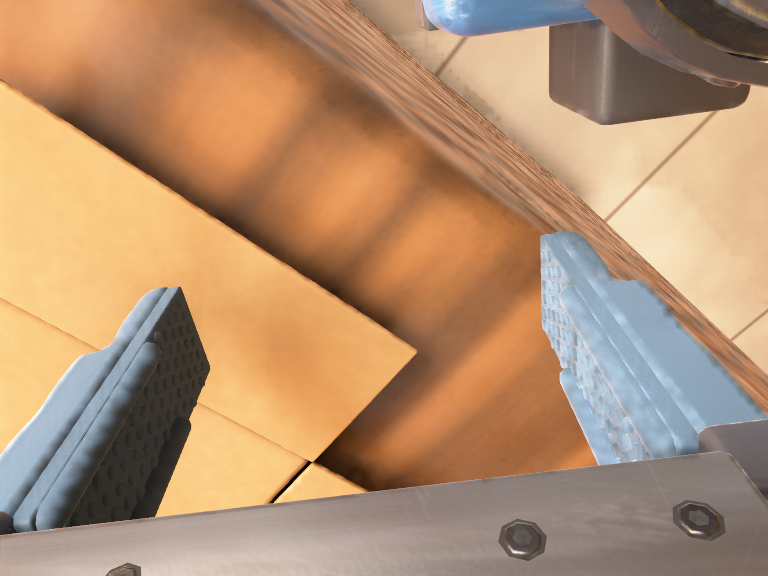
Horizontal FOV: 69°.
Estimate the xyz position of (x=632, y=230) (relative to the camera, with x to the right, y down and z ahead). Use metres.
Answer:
(0.449, -0.104, 1.012)

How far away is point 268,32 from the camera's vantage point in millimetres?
155

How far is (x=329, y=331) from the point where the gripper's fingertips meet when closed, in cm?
2.6

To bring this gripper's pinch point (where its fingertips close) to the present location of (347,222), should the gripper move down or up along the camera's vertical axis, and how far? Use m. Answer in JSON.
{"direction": "up", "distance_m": 0.025}

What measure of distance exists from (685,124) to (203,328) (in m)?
0.978

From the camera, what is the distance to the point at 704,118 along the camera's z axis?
0.923 m

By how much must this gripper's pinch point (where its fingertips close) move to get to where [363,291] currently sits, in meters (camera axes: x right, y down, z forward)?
(-0.002, -0.004, 0.029)

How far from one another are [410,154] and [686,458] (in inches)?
4.90

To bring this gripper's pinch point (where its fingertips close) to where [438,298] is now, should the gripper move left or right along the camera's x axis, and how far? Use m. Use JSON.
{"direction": "right", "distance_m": 0.023}

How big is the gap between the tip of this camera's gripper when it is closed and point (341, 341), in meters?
0.028

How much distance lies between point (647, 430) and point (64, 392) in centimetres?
10.7

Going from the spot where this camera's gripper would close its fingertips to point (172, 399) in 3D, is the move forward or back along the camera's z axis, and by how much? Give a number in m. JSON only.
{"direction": "back", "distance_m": 0.020}

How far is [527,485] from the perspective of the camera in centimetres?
6.3

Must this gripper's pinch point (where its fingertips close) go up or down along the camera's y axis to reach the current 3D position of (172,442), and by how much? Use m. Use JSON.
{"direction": "down", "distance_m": 0.031}

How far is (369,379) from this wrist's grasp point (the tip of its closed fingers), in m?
0.040

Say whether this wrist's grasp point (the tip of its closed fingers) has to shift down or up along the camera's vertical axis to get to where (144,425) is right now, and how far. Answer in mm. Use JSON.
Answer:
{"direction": "down", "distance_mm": 25}

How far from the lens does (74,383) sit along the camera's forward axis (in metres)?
0.113

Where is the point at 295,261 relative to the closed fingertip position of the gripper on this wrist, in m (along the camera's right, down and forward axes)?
(-0.023, -0.013, 0.023)

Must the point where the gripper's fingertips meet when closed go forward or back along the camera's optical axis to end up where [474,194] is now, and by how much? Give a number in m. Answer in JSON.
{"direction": "forward", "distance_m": 0.025}

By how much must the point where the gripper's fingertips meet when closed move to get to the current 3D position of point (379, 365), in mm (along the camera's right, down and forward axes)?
(4, 20, 28)
